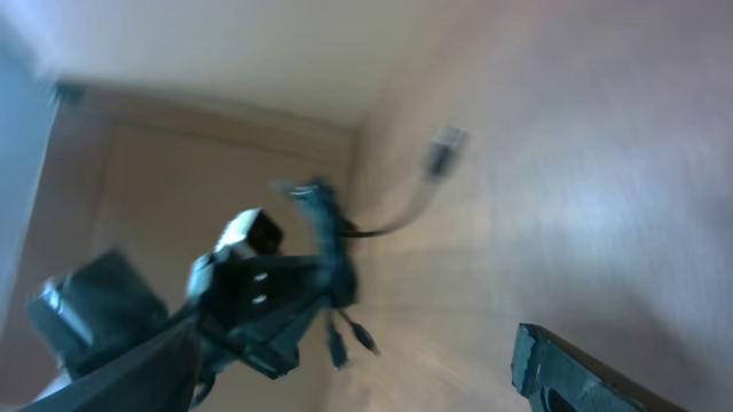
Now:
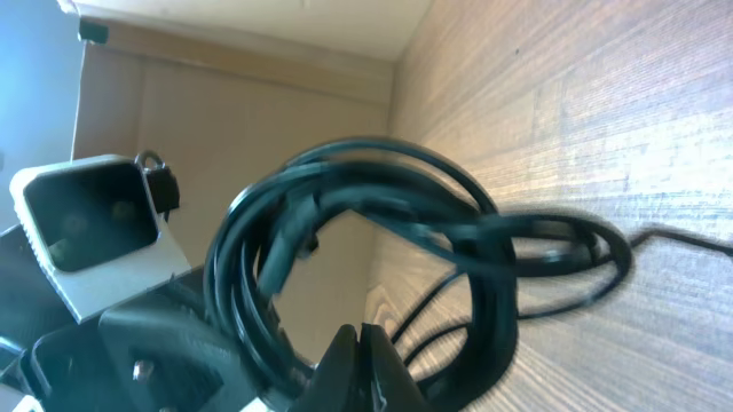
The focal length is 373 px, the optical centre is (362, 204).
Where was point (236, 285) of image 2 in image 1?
moved
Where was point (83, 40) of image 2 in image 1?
[56, 100]
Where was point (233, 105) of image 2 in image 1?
[202, 164]
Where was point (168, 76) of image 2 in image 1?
[140, 135]
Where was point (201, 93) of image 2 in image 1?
[171, 152]
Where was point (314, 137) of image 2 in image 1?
[279, 195]
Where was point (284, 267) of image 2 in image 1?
moved
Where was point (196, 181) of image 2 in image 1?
[161, 236]
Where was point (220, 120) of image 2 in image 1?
[189, 178]
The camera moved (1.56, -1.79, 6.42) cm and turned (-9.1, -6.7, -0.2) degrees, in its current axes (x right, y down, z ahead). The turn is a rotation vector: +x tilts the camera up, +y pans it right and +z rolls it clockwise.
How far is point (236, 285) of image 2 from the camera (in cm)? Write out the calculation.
In image 1: it moved, so can't triangulate
Depth ~ 11.3 cm
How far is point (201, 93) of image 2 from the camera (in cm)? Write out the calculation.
In image 1: (171, 152)
Lens distortion: small
With the camera's turn undone = (171, 152) rotated by (9.1, 6.7, 0.2) degrees = (218, 93)
Shift in x = 218 - 201 = 17 px
Pixels from centre = 218 - 362 = -144 px
Depth = (focal length * move right - pixels from centre * move ahead) / shift = (373 * 1.56 - (-144) * 6.42) / 17 = (581.88 - (-924.48)) / 17 = 1506.36 / 17 = 88.6 cm
